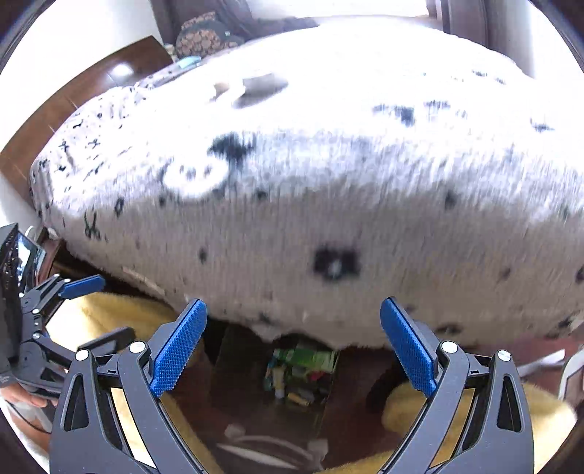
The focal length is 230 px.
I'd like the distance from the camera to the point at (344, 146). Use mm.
129 mm
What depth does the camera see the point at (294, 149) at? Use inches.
5.5 in
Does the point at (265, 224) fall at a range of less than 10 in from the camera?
Yes
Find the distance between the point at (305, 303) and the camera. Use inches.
6.4 in
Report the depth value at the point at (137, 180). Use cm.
20.2 cm
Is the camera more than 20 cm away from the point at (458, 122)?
No
